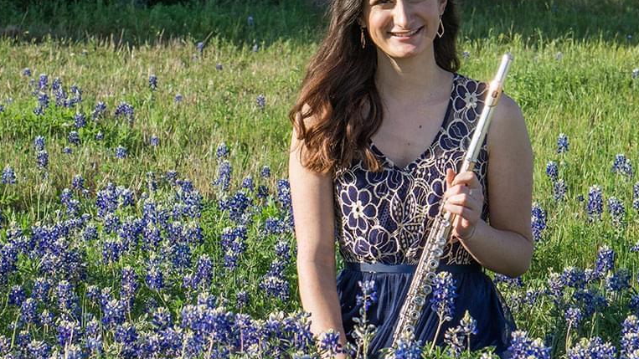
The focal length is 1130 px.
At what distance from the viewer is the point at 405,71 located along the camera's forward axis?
11.0 ft

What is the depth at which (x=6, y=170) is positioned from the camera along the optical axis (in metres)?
4.84

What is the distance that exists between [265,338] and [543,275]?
1.63 meters

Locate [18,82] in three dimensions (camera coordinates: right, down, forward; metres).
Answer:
(-1.88, -0.61, 7.08)

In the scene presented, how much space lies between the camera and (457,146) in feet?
10.8

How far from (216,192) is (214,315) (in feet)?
7.55

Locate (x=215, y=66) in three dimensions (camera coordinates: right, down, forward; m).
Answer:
(-0.73, -0.80, 7.96)

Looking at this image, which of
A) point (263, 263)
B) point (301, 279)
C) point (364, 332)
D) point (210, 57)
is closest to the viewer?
point (364, 332)

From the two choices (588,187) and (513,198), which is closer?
(513,198)

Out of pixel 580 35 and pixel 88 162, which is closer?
pixel 88 162

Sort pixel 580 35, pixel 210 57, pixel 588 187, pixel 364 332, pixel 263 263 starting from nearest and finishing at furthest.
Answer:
pixel 364 332, pixel 263 263, pixel 588 187, pixel 210 57, pixel 580 35

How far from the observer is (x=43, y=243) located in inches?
152

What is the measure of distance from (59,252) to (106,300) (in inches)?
16.9

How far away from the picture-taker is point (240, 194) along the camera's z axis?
425 cm

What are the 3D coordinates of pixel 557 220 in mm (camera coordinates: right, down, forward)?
(956, 165, 4533)

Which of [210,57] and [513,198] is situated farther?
[210,57]

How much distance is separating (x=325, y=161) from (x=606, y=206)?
1.91 metres

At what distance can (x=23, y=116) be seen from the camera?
5.96m

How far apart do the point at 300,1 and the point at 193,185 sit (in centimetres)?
684

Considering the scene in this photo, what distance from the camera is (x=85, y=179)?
519 cm

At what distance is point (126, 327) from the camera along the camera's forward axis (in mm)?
3004

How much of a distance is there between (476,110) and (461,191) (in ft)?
1.99

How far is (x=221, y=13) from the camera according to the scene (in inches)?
399
